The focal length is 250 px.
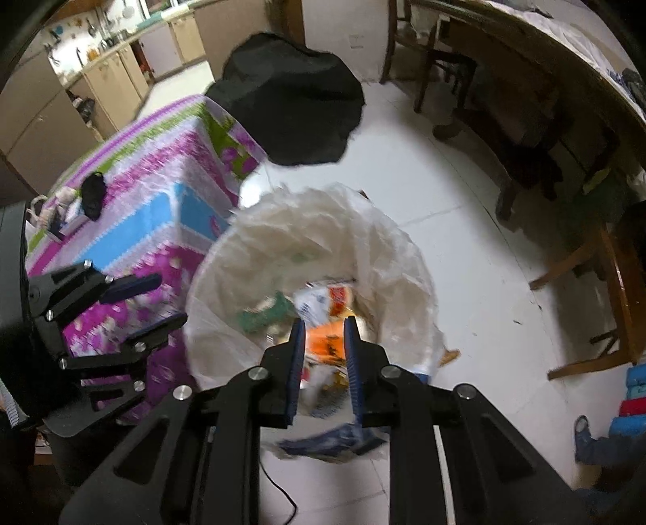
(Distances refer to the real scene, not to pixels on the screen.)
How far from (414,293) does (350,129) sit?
104.6 cm

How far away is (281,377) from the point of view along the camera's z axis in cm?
7.7

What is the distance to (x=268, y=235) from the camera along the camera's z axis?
0.27m

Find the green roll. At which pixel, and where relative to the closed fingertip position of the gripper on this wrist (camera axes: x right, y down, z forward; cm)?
[263, 315], offset (-8.2, 2.8, 18.2)

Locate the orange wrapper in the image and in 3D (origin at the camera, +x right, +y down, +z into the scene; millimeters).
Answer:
(325, 341), at (0, 95, 301)

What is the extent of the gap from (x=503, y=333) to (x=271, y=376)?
85.1cm

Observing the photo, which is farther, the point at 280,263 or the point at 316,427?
the point at 280,263

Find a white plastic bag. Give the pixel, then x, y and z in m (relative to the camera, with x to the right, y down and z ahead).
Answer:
[323, 230], at (-0.003, -0.041, 0.282)

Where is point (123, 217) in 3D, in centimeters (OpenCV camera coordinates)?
(-27.6, -6.7, 24.9)

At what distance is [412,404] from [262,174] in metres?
1.02

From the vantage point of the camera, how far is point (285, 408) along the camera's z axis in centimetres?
6.4

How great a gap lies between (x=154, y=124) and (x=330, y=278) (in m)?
0.46

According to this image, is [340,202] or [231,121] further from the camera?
[231,121]

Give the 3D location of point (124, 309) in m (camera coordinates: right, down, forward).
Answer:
(-0.217, 0.047, 0.199)

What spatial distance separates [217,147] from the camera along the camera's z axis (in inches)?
18.19

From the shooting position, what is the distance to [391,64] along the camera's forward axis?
114.0 cm

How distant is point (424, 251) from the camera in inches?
30.62

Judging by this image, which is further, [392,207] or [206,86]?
[206,86]

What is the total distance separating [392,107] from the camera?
3.761 feet

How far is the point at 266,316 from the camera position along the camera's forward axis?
31.1 centimetres
